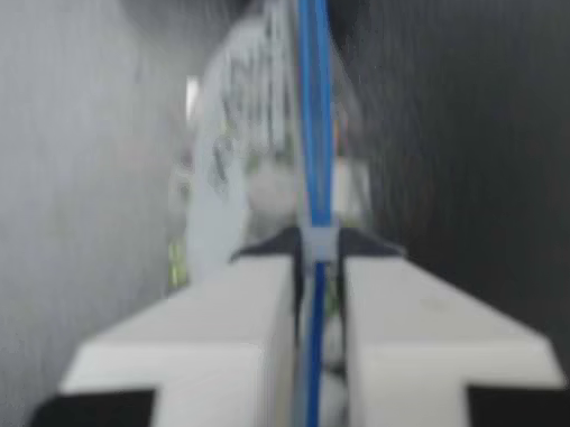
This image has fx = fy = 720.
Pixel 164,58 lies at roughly 29.5 cm from the camera.
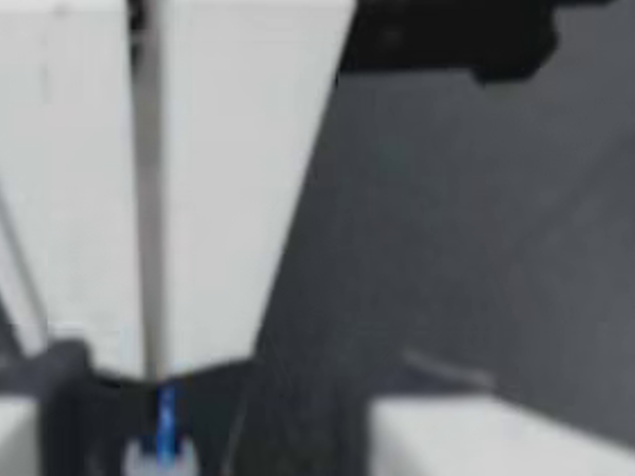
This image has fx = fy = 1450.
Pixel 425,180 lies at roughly 38.0 cm from the camera.
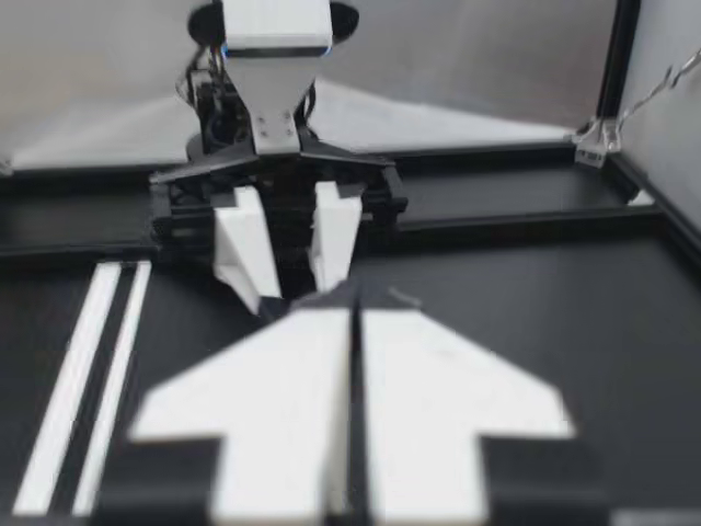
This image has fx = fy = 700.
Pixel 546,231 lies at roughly 66.9 cm from the camera.
